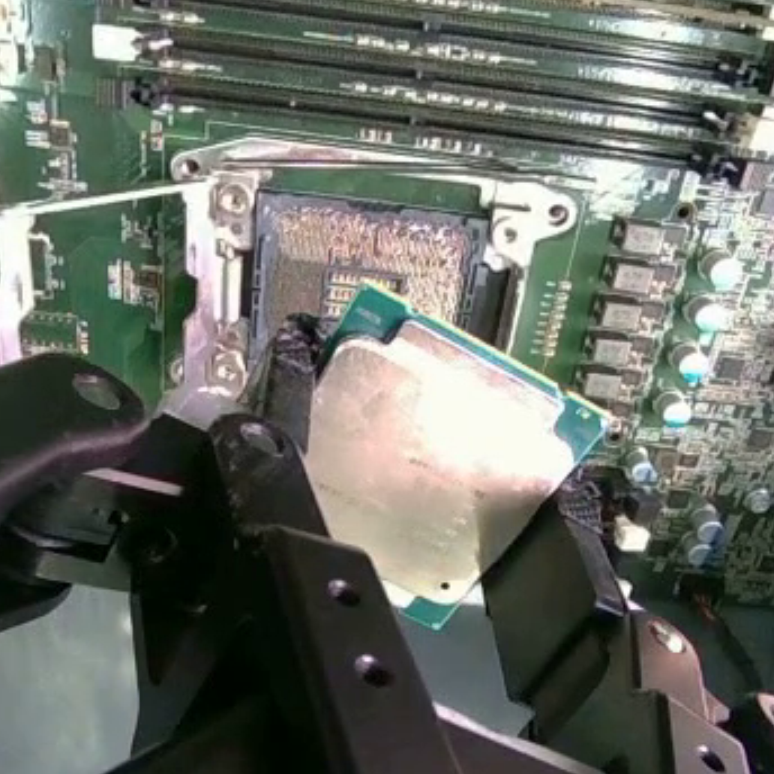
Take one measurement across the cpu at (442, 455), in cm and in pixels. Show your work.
True size ≈ 4.3 cm
Opposite edges: (328, 356), (523, 525)
Size in the image = √((523 − 328)² + (525 − 356)²) = 258 px
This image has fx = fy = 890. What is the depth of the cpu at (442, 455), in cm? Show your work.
Depth = focal length × true size ÷ size in the image = 890 × 4.3 ÷ 258 = 14.8 cm
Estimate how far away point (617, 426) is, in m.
0.260
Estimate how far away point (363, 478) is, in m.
0.145
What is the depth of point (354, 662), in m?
0.080
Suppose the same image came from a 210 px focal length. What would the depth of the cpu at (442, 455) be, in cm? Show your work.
Depth = focal length × true size ÷ size in the image = 210 × 4.3 ÷ 258 = 3.5 cm
